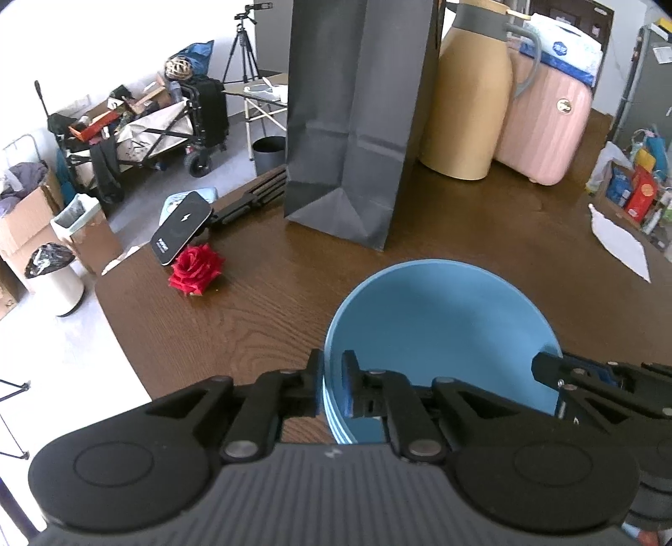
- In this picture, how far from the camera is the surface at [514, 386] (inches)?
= 7.2
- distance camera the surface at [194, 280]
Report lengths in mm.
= 300
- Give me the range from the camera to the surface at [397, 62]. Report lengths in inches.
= 8.1
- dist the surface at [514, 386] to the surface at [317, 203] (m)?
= 0.277
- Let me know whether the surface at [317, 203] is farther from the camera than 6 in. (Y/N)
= Y
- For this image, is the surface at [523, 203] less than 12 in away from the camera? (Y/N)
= N
